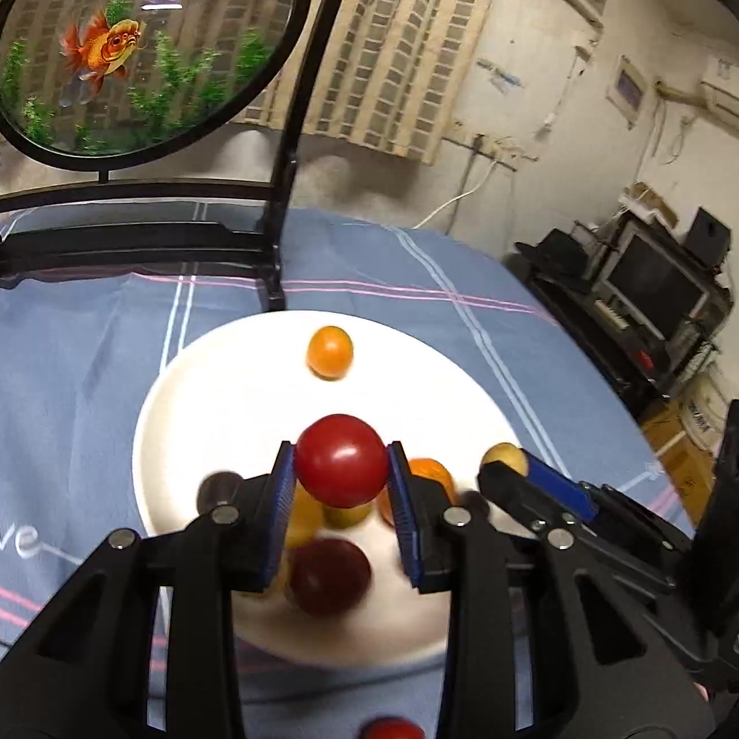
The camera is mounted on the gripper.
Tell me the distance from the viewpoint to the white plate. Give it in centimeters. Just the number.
23.4

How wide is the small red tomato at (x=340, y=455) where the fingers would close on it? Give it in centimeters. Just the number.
3.2

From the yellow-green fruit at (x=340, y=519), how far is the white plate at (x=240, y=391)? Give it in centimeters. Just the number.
11.2

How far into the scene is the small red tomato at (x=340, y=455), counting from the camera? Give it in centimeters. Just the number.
10.4

